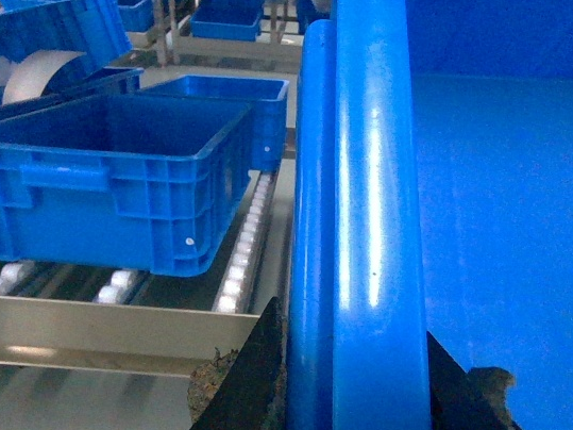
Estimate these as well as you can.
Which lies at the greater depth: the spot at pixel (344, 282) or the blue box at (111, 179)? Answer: the blue box at (111, 179)
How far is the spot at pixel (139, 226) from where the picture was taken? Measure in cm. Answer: approximately 53.4 cm
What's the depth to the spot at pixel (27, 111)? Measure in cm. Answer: approximately 75.7 cm
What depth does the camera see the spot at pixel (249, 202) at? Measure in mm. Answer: approximately 917 mm
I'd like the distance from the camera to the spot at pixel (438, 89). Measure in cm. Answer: approximately 27.5 cm
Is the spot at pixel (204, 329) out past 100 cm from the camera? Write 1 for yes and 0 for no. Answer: 0
